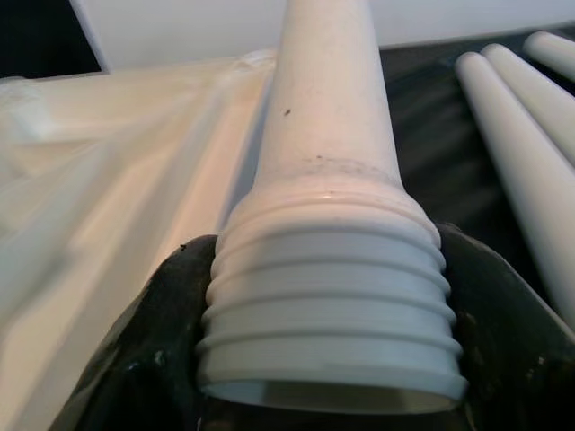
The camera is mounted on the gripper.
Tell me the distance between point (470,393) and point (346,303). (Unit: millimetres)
28 mm
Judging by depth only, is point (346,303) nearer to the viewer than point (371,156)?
yes
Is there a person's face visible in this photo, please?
No, there is no face visible in the photo.
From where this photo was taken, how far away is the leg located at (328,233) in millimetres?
60 mm
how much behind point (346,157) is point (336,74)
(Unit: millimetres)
23 mm
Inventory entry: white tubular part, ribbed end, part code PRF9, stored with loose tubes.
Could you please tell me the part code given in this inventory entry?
The part code is PRF9.
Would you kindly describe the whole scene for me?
A white tube with a wider, ridged end sits in the centre, between the dark fingers of a gripper. A pale, blurry moulded piece with raised ridges is on the left, and more white tubes lie on a dark surface on the right.
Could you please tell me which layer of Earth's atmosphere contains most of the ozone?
The stratosphere
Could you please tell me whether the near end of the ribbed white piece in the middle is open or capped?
Open
